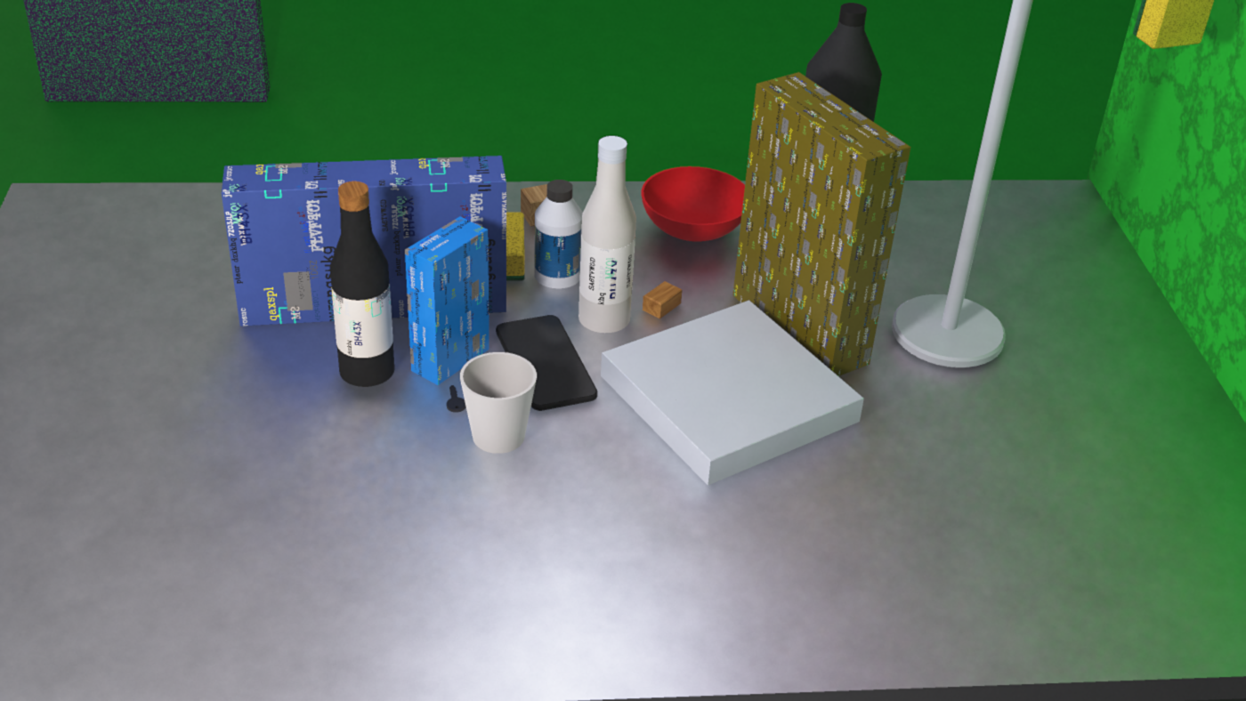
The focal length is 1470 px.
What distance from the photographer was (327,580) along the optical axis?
1365 mm

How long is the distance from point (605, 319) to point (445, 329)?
20.2 cm

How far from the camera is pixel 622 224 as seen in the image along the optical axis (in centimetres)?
160.4

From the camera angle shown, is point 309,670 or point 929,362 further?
point 929,362

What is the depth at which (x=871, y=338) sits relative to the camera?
1.636 metres

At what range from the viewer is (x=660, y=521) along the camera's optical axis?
4.747 ft

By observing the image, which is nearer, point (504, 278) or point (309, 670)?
point (309, 670)

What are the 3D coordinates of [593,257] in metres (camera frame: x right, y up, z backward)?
(-0.033, 0.103, -1.628)

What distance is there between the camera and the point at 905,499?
1.488 metres

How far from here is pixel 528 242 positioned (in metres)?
1.827

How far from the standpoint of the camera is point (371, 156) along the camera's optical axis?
337.4cm

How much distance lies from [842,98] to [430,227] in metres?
0.497

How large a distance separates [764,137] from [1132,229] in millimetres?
578

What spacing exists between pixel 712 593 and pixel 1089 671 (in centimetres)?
34.5

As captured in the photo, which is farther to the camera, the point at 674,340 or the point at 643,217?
the point at 643,217

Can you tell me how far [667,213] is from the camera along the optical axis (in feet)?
6.180

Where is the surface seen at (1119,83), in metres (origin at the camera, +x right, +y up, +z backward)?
(0.646, 0.348, -1.918)
